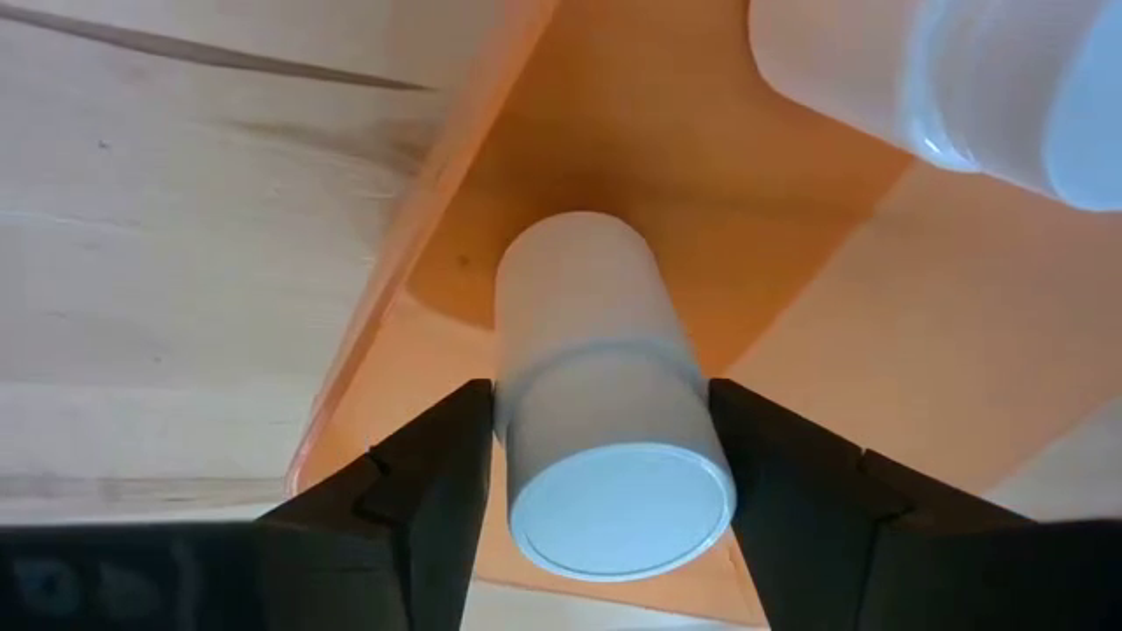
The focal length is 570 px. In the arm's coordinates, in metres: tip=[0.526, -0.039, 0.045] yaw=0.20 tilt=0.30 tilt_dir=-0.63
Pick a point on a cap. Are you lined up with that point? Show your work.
Cap: pixel (528, 446)
Going straight down, the gripper lands at: (610, 408)
Gap right in the image ≈ -0.019 m
Gap up in the image ≈ 0.011 m, ignoring height (the point only appears below the landing spot because of the viewpoint)
Image right, in the arm's axes = (cos(yaw), sin(yaw)) = (cos(0.20), sin(0.20)) = (0.980, 0.199)
Image up, in the arm's axes = (-sin(yaw), cos(yaw)) = (-0.199, 0.980)
Move = gap right × image right + gap up × image up = -0.019 × (0.980, 0.199) + 0.011 × (-0.199, 0.980) = (-0.021, 0.007) m
Goal = tip + move = (0.526, -0.039) + (-0.021, 0.007) = (0.505, -0.032) m
Distance to move = √((-0.021)² + 0.007²) = 0.022 m
Lined up (within 0.02 m)? 0.022 ≥ 0.02, so no
